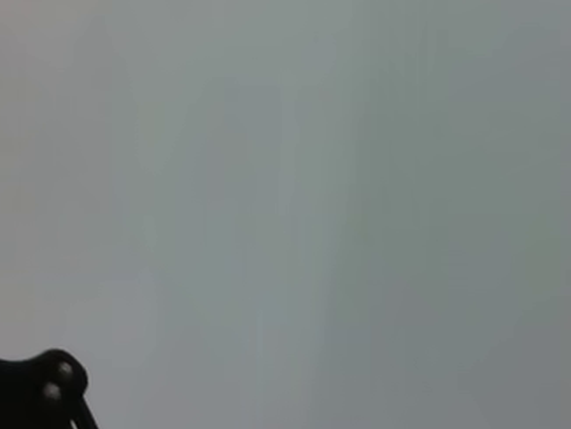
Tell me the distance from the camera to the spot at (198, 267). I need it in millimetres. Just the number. 637
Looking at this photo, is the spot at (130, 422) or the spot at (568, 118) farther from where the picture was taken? spot at (130, 422)
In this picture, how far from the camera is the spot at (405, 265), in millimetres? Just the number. 523
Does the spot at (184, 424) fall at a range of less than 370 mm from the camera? no
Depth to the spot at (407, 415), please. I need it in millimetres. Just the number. 523
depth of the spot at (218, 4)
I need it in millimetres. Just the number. 621
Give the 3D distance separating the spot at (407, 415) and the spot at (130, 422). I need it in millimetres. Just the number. 231
